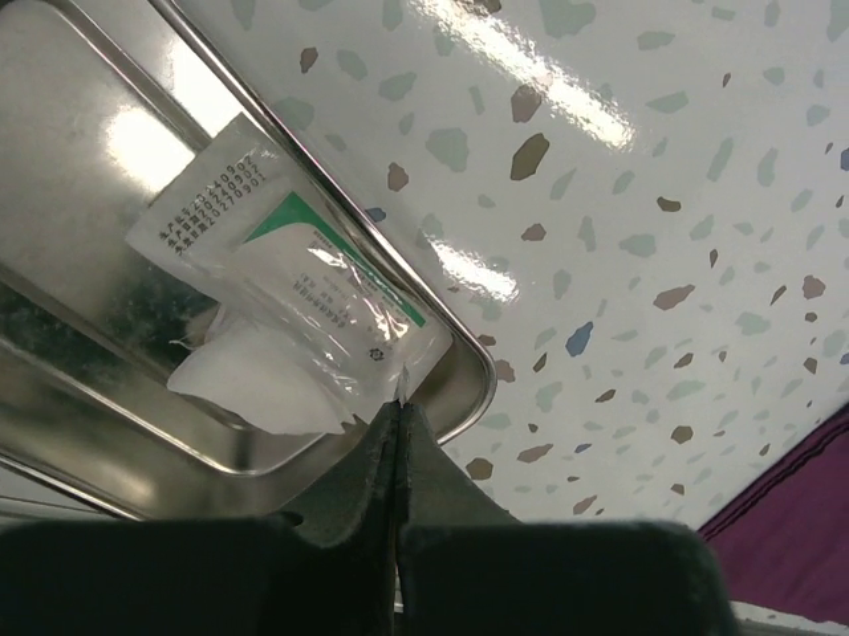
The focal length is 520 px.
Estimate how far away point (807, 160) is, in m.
0.238
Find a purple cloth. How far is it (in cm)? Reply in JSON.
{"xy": [779, 539], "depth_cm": 43.3}
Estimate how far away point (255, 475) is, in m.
0.265
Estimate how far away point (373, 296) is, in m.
0.211
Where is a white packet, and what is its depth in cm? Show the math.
Position in the image: (236, 228)
Endpoints: (161, 197), (364, 419)
Size in pixels = sqrt((364 - 161)^2 + (419 - 197)^2) = 301 px
Real size: about 12.2 cm
Distance = focal length * real size / size in pixels = 520 * 12.2 / 301 = 21.1 cm
